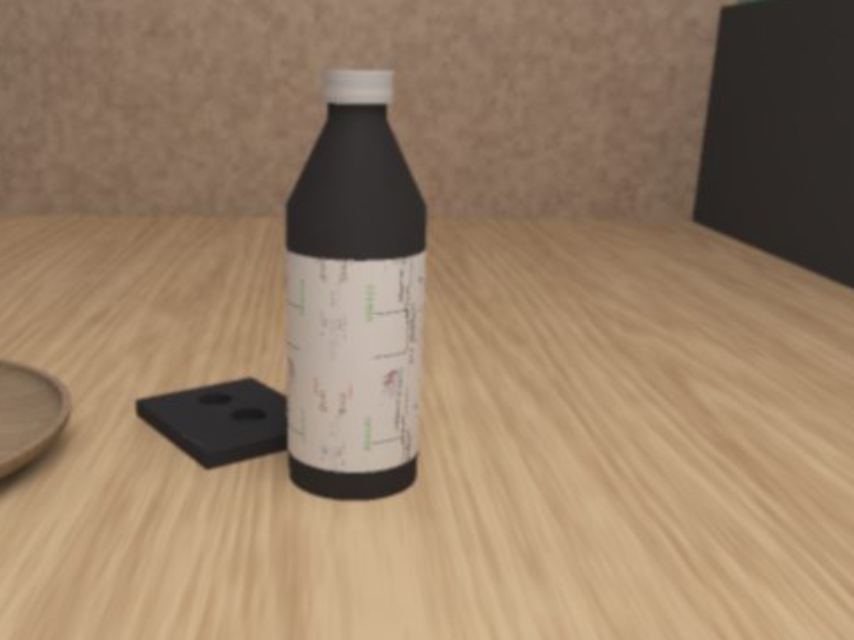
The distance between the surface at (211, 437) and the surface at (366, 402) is 10 centimetres.
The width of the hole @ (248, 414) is 2 centimetres.
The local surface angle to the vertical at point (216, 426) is 90 deg.
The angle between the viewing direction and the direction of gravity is 75 deg.
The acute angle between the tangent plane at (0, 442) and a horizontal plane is 0 deg.
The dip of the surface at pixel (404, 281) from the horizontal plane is 90 deg.
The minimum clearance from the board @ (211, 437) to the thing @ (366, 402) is 1 centimetre.
